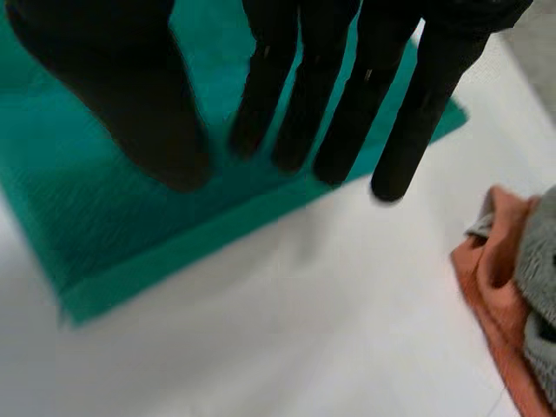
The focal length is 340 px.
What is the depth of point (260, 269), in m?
0.197
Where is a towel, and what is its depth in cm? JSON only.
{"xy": [483, 261], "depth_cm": 26.7}
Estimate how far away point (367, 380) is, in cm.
20.7
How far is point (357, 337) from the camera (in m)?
0.212
